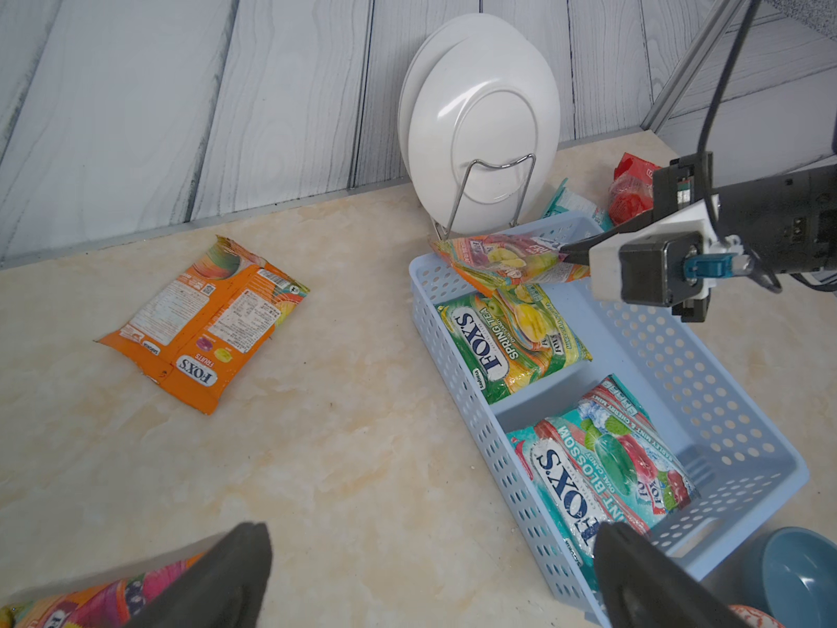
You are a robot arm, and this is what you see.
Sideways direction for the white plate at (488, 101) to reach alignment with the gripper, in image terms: left.
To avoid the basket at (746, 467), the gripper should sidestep left.
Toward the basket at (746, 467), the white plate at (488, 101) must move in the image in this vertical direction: down.
